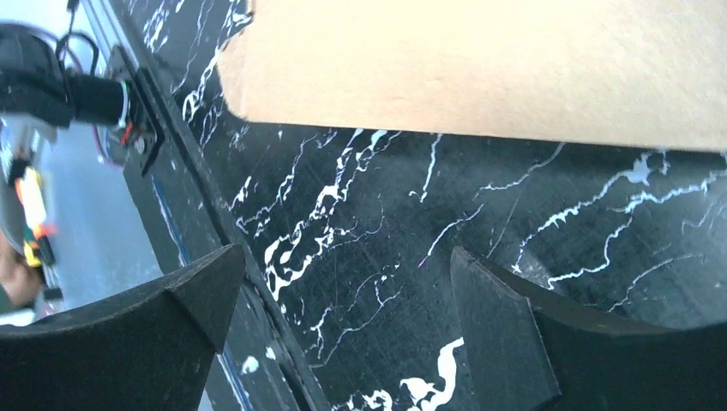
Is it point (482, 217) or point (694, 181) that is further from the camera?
point (482, 217)

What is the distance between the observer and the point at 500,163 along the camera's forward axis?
19.4cm

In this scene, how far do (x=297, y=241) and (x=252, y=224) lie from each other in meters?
0.06

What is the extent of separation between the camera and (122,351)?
0.242 ft

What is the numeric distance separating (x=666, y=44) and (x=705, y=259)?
91 mm

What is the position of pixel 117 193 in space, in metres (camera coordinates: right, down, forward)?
(-0.350, -0.022, 0.522)

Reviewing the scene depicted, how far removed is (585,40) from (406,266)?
15.0cm

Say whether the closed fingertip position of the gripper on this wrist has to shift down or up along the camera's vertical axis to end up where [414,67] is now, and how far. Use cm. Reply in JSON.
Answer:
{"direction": "up", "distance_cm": 7.7}

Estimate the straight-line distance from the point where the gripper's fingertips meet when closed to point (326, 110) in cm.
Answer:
7.6

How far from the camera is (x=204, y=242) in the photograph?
0.38m

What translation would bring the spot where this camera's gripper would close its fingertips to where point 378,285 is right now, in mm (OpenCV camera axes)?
(17, 32, 94)

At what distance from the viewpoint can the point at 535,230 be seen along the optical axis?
7.23 inches

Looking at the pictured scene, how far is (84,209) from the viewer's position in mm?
619

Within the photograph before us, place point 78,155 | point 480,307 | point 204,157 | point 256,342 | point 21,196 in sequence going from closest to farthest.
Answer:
point 480,307 < point 256,342 < point 204,157 < point 78,155 < point 21,196

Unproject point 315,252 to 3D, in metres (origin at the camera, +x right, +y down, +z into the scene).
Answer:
(-0.036, 0.032, 0.279)

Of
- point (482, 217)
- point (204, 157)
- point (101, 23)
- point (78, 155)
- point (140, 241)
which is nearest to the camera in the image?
point (482, 217)

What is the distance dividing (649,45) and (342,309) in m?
0.22

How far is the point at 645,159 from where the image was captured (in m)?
0.16

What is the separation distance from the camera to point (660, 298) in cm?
15.3

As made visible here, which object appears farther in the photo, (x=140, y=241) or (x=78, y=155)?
(x=78, y=155)

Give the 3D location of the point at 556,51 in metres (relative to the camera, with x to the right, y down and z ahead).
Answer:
(0.064, -0.053, 0.123)

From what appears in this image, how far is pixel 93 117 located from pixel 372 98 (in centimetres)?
43.7

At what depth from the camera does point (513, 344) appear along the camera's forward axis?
9.0 cm

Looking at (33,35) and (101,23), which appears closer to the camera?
(33,35)

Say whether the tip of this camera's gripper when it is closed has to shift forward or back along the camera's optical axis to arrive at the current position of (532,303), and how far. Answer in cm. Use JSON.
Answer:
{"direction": "back", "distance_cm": 6.5}

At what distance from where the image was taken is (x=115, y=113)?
0.46 m

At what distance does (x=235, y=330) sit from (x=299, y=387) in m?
0.09
